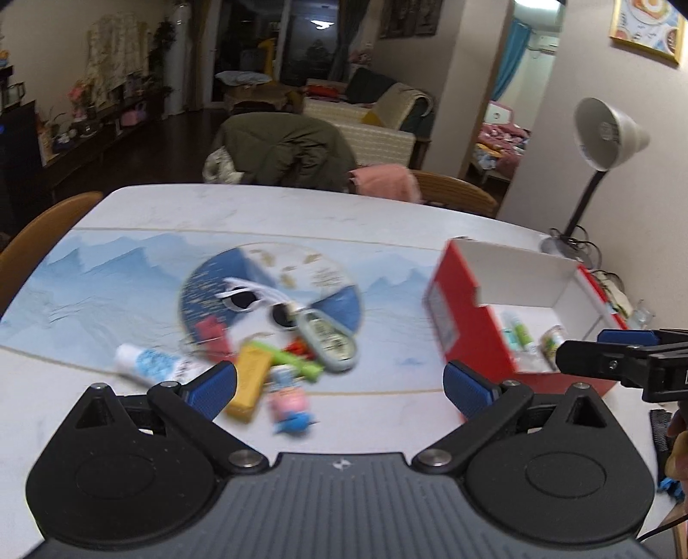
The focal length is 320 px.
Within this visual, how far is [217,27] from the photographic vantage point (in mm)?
3339

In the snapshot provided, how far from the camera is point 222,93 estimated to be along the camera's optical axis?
405.2 centimetres

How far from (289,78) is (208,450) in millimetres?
5166

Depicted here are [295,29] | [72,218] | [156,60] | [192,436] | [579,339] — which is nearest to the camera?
[192,436]

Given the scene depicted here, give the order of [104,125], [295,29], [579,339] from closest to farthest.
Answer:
1. [579,339]
2. [104,125]
3. [295,29]

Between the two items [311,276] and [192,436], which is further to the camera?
[311,276]

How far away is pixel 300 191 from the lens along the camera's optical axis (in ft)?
2.218

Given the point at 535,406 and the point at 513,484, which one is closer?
the point at 513,484

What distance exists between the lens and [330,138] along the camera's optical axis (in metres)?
1.142

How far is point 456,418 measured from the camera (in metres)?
0.332

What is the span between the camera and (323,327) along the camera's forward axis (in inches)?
14.52

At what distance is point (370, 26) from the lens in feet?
11.631

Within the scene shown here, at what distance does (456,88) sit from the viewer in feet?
5.851

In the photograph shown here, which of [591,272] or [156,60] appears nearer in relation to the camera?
[591,272]

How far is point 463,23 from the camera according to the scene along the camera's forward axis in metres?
1.456

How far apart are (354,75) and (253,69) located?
59.90 inches

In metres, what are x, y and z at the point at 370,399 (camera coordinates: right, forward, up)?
(0.032, 0.336, -0.123)

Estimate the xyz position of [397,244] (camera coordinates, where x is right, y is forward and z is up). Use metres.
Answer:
(0.105, 0.581, 0.078)

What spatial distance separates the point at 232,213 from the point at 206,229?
7.0cm

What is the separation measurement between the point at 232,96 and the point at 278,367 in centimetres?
346.9

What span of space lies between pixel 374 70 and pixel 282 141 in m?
3.353

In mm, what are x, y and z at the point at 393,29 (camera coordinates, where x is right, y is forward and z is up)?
(609, 2814, 2980)

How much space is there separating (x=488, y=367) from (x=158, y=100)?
4.651 meters
